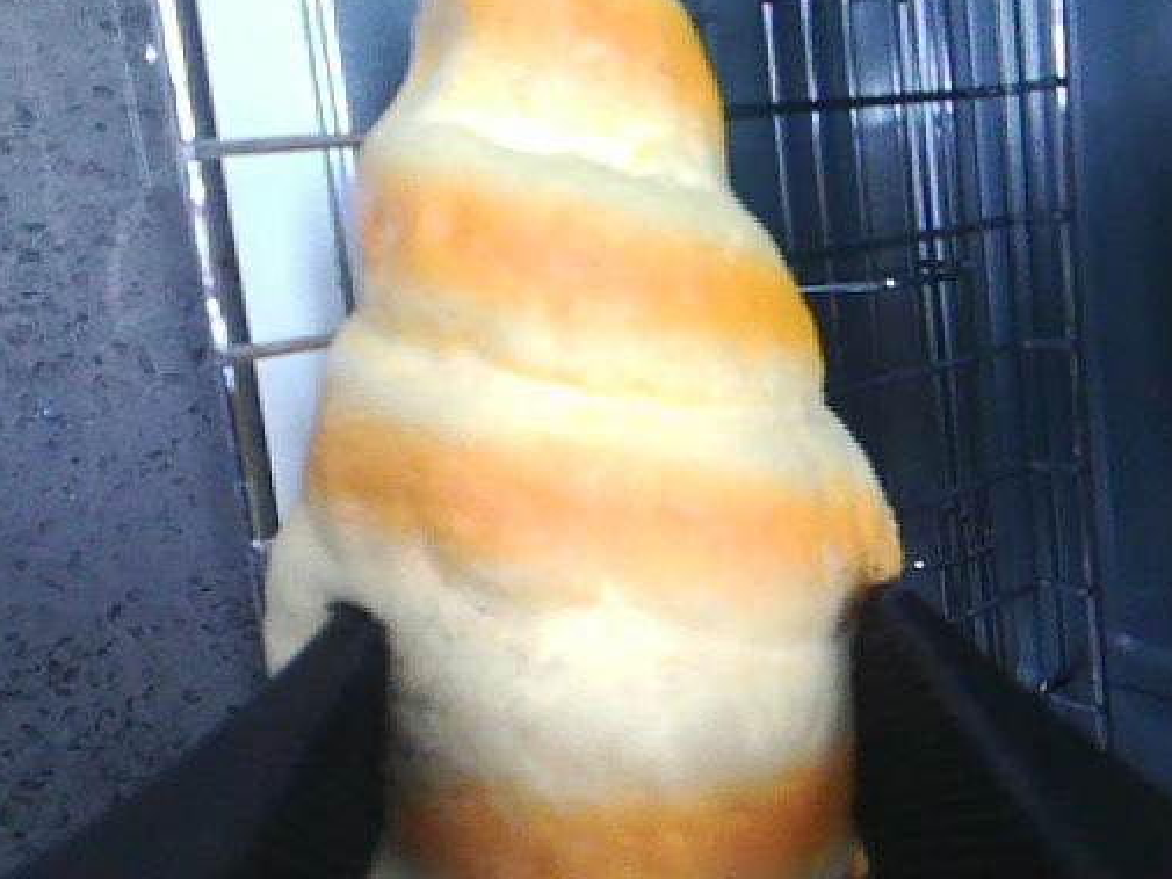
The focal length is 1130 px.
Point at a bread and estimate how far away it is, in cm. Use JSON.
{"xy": [602, 506], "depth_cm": 10.1}
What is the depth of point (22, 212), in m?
0.178
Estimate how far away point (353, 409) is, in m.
0.110
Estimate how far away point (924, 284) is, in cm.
28.6
